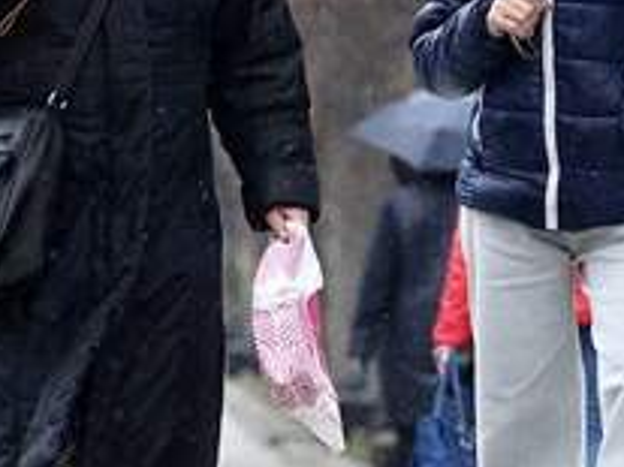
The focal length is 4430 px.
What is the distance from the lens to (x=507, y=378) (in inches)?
347

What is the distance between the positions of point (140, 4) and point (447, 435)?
31.5 feet

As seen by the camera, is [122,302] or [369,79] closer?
[122,302]

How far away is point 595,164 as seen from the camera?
28.6 ft

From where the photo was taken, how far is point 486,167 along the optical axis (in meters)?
8.86

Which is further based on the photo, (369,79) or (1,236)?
(369,79)

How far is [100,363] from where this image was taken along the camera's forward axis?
790cm

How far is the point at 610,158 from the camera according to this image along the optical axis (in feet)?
28.6

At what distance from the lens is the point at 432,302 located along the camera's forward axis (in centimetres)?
2019

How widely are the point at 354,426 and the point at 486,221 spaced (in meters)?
27.8

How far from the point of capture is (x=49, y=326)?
7.92m

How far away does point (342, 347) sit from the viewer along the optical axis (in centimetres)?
4526

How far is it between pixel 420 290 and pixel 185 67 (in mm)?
12189

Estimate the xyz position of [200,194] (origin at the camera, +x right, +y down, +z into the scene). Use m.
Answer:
(-0.20, -0.07, 8.03)

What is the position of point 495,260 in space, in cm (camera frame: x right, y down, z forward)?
(37, 5, 883)

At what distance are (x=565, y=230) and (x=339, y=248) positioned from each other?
3576 cm

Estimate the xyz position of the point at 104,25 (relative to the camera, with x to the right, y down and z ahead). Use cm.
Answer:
(-38, -38, 799)

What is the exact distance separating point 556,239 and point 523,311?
0.17 meters

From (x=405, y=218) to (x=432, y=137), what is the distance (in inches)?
15.8

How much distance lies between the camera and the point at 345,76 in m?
40.4
